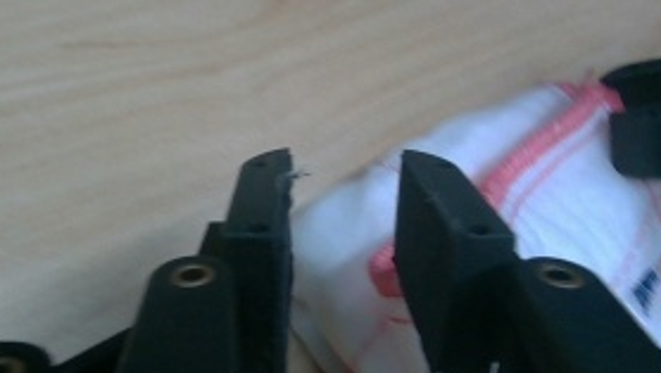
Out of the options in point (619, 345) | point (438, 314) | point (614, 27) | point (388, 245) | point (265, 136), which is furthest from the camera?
point (614, 27)

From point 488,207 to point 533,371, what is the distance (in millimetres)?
27

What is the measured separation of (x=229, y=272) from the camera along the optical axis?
0.070 m

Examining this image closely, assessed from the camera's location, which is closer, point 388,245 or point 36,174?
point 388,245

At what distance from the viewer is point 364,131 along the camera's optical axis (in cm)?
20.0

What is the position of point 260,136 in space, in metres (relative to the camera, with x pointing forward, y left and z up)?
(0.184, 0.025, 0.018)

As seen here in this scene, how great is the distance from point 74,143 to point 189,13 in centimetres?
8.0

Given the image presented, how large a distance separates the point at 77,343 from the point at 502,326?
106mm

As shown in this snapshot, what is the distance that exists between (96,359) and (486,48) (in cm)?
23.8

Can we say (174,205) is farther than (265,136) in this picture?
No

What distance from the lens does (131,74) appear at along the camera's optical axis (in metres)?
0.183

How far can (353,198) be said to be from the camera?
0.139 metres

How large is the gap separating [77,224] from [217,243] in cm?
8.6

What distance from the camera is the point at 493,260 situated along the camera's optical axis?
77mm

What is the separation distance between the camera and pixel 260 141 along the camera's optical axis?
0.183 meters

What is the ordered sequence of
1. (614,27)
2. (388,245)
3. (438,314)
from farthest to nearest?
(614,27), (388,245), (438,314)

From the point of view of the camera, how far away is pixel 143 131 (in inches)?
6.72

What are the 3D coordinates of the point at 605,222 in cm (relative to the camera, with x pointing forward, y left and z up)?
(15.7, -8.1, -1.0)

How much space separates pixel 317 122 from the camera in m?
0.196

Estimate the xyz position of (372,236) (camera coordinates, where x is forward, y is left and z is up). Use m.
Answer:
(0.133, -0.010, -0.013)

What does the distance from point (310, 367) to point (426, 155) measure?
0.074 meters

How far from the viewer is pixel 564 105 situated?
178 mm

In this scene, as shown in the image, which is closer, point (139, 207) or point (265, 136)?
point (139, 207)
